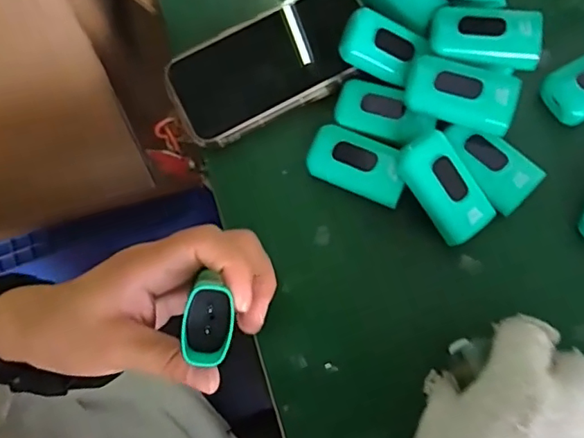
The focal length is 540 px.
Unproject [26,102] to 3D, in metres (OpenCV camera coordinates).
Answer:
(-0.205, -0.090, 0.424)

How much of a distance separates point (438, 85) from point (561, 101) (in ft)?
0.280

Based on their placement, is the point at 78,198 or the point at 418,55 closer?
the point at 418,55

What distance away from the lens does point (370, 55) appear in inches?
13.68

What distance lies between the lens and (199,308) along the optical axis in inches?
10.19

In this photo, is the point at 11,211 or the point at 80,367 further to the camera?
the point at 11,211

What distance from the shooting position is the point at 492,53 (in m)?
0.333

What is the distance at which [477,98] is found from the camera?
1.065ft

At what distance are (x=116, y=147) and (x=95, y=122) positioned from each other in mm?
25

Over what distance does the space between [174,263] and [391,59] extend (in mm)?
197

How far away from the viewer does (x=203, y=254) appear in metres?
0.251

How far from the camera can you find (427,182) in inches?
12.59

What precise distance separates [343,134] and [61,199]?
26.0cm

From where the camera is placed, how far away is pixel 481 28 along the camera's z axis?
0.331m

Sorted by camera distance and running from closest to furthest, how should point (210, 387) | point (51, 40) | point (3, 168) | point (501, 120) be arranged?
point (210, 387) < point (501, 120) < point (51, 40) < point (3, 168)

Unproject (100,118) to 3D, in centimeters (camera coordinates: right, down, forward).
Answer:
(-15.3, -8.1, 43.8)

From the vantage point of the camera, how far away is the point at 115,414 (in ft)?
1.375

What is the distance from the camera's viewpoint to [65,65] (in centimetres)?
40.6

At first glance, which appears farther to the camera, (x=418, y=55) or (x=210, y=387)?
(x=418, y=55)

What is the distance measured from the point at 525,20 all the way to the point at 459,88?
2.46 inches

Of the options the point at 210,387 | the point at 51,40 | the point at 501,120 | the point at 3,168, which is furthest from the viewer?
the point at 3,168

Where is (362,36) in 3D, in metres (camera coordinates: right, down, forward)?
(0.045, -0.117, 0.343)

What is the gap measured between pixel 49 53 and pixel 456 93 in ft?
0.951
